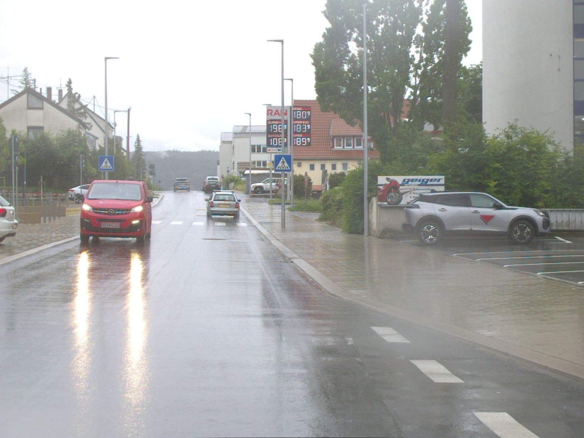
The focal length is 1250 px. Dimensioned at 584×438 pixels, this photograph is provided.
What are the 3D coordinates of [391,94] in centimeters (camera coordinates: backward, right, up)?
(-5304, 424, 524)

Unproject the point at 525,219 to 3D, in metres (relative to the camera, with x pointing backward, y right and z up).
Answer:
(-35.45, 6.62, -0.02)

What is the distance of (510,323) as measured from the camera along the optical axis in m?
15.1

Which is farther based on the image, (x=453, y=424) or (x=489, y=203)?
(x=489, y=203)

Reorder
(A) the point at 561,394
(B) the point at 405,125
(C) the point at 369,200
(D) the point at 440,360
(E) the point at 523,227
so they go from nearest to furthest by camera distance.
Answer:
(A) the point at 561,394 → (D) the point at 440,360 → (E) the point at 523,227 → (C) the point at 369,200 → (B) the point at 405,125

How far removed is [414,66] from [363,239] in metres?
14.0

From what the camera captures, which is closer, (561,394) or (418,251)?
(561,394)

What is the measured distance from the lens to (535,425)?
834 centimetres

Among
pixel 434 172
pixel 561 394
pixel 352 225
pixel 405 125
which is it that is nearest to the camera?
pixel 561 394

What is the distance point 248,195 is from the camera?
175ft

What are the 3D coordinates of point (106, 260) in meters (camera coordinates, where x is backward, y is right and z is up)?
(-36.18, -5.37, -1.18)

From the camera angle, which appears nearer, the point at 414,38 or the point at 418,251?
the point at 418,251

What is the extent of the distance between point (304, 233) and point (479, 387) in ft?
141

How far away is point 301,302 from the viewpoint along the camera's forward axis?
53.2 metres

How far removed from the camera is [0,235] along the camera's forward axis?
32050 millimetres

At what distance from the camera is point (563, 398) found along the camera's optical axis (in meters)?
9.64

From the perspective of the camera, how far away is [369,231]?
4440 centimetres

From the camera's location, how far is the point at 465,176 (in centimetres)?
4144

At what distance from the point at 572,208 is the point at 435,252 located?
7.35 meters

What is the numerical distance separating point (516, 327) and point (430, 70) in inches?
1651

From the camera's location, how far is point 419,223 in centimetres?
3571

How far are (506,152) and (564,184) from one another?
7.09ft

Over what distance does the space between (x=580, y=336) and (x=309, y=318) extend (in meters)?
39.8
